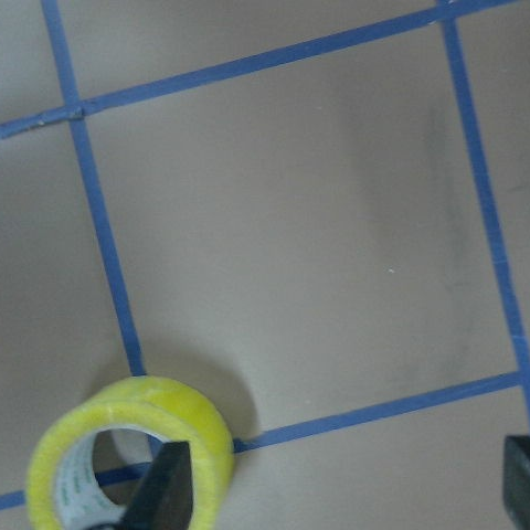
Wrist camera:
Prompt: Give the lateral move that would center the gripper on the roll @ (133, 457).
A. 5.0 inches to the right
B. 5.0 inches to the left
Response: B.

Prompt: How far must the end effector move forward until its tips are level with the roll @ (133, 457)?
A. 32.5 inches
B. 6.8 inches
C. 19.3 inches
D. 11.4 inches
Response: B.

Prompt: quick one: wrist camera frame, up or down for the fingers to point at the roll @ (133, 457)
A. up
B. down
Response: B.

